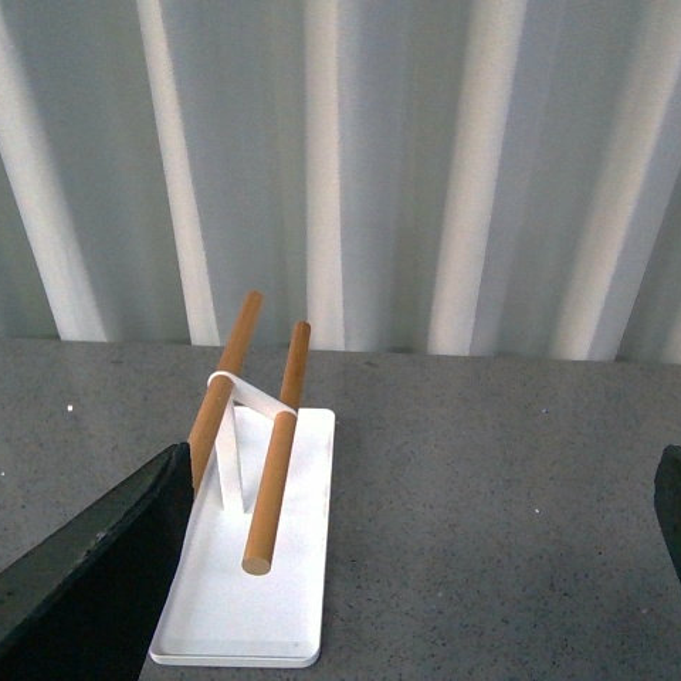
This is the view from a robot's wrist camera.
<question>how far the white rack at column 256, row 568 from gripper fingers</question>
<answer>The white rack at column 256, row 568 sits 0.22 m from the gripper's fingertips.</answer>
